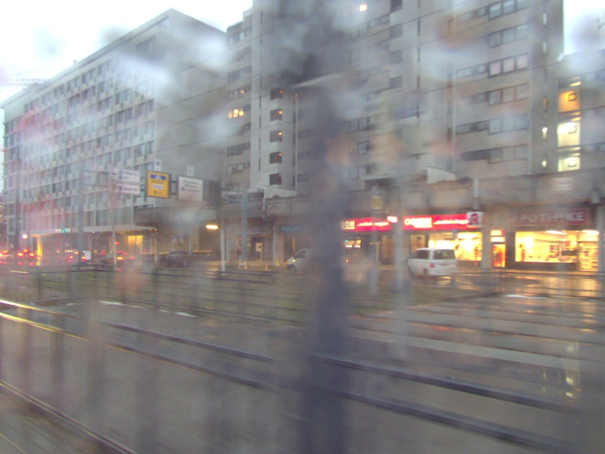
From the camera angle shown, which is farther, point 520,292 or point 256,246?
point 256,246

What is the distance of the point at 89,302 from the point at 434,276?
2120cm

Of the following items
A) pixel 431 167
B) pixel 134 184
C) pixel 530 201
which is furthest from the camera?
pixel 431 167

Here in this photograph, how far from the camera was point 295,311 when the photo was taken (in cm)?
1143

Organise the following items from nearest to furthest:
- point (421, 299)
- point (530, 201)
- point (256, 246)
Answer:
point (421, 299) → point (530, 201) → point (256, 246)

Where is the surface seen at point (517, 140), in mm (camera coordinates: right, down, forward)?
(20088, -7798, 44196)

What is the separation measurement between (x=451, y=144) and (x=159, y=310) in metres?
43.4

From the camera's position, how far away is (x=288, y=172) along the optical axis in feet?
206

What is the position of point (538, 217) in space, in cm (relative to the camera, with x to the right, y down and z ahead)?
(1609, -66, 3216)

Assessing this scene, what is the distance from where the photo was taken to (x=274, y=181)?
203 ft

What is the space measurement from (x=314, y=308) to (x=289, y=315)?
1492 millimetres

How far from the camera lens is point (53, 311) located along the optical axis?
1091cm

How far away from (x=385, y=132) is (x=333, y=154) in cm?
5294

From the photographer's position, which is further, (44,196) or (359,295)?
(44,196)

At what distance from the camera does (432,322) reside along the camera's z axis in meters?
9.48

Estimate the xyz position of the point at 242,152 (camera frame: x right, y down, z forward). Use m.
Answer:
(-8.78, -10.55, 69.57)

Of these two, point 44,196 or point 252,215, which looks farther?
point 252,215

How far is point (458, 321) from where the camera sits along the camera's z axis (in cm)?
960

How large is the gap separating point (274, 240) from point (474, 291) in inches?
1359

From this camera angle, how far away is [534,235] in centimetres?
3853

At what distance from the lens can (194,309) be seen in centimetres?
1156

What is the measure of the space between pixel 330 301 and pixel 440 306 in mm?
3110

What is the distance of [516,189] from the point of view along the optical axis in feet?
104
